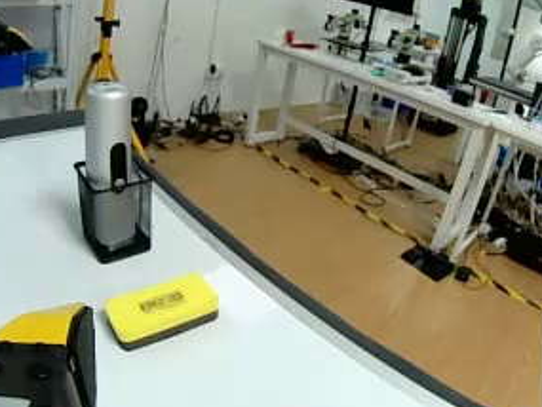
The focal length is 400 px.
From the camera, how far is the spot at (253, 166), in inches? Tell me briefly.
I'd say 101.2 inches.
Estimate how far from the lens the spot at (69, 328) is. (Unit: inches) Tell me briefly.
3.3 inches from the camera.
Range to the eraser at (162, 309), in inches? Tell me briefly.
The depth is 14.3 inches.
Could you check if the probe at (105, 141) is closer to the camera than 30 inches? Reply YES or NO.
YES.
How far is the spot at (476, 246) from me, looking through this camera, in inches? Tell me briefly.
79.9 inches or so.
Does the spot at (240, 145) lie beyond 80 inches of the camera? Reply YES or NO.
YES.
